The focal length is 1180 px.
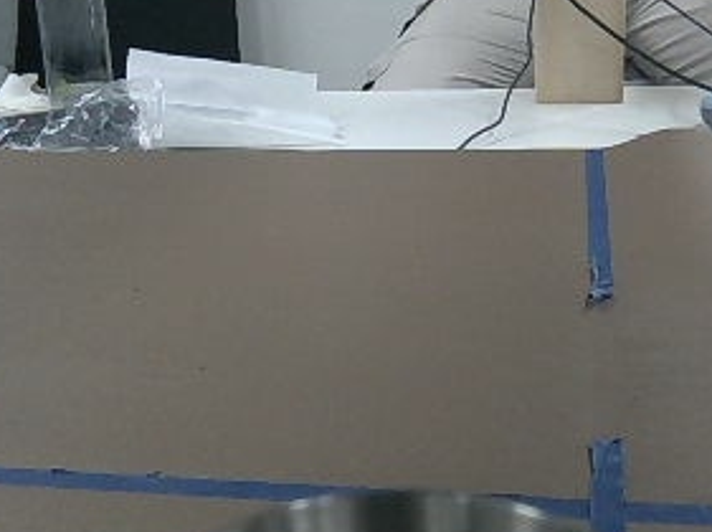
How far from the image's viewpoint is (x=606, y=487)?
343 millimetres

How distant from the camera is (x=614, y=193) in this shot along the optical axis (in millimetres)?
613

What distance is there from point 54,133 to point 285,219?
0.481 m

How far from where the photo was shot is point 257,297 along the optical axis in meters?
0.498

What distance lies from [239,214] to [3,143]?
48.1 centimetres

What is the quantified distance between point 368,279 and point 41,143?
57.8 centimetres

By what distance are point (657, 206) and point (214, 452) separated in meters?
0.302

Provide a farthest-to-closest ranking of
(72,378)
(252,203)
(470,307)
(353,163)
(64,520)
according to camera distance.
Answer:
(353,163) > (252,203) > (470,307) > (72,378) > (64,520)

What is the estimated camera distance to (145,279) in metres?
0.525

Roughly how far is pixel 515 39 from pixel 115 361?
123.4 cm

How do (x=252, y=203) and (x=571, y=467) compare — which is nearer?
(x=571, y=467)

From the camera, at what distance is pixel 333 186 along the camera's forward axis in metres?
0.651

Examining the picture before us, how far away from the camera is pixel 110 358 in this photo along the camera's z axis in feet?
1.462

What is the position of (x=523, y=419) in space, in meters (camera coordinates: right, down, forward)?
(0.054, 0.050, 0.384)

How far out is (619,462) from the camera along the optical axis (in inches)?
13.96

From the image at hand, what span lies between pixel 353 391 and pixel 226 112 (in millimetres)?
785

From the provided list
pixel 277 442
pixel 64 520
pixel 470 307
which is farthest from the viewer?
pixel 470 307

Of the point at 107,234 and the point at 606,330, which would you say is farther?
the point at 107,234

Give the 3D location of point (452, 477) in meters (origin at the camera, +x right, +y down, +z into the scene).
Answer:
(0.028, 0.063, 0.351)

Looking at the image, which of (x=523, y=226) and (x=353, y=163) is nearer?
(x=523, y=226)

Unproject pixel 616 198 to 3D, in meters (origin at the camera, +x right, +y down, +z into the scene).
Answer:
(0.133, -0.034, 0.604)

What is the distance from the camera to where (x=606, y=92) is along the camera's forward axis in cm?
127.6

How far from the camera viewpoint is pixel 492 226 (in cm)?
57.0
